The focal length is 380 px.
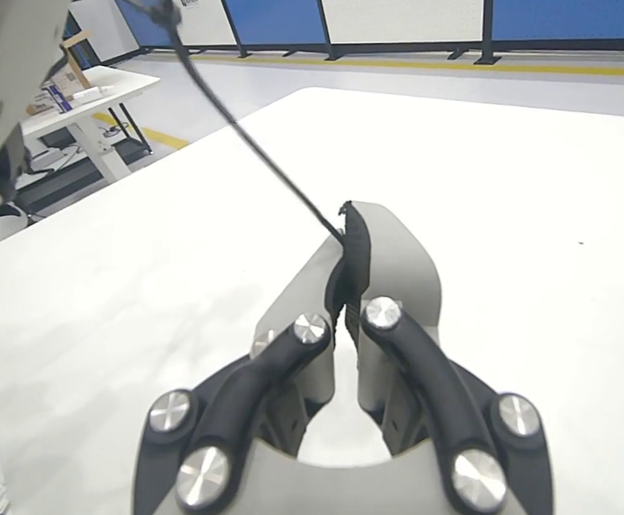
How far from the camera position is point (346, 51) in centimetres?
287.5

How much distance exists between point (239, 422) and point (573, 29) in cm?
259.4

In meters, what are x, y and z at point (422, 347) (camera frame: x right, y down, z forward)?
(0.026, 0.020, 0.079)

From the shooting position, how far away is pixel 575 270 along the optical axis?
9.18 inches

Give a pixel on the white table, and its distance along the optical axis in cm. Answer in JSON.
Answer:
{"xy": [555, 191], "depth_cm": 29.1}

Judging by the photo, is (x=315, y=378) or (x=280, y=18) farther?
(x=280, y=18)

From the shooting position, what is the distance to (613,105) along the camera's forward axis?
139.9 centimetres

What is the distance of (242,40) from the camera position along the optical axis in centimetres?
360.7

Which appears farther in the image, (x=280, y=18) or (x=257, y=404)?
(x=280, y=18)

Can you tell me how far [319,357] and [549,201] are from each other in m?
0.300

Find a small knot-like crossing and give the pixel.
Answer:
(164,19)

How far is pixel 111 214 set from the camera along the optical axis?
0.482 metres

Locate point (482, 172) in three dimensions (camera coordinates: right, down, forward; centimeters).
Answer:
(17.8, -8.8, 34.0)

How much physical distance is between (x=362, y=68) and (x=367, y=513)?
2.896 meters

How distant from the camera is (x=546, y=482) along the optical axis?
5.8 centimetres

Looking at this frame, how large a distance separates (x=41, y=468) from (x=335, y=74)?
2.797m

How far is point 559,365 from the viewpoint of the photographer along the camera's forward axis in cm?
19.5

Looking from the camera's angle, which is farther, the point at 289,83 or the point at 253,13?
the point at 253,13

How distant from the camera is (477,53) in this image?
7.237ft
